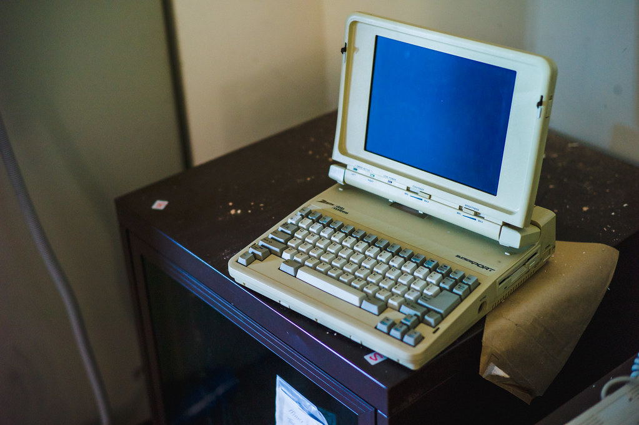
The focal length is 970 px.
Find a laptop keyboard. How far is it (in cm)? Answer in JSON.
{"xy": [366, 273], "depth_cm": 126.5}
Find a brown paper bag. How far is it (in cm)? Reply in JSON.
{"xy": [546, 319], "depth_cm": 129.0}
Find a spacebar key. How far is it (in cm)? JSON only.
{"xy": [331, 286], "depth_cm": 125.6}
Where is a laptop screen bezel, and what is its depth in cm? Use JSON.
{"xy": [425, 181], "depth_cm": 135.5}
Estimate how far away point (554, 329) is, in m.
1.304
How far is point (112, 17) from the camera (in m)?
1.728
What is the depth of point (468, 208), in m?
1.306
